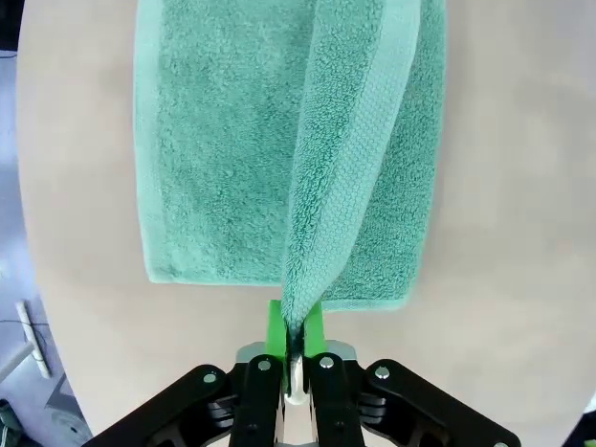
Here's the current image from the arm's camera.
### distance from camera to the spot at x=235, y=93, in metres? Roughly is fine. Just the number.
0.20

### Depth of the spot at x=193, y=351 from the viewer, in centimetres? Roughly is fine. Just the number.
26

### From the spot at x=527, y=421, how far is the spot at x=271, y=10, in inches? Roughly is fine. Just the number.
17

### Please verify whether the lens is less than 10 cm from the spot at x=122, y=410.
no

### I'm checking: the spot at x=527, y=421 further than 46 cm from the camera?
no

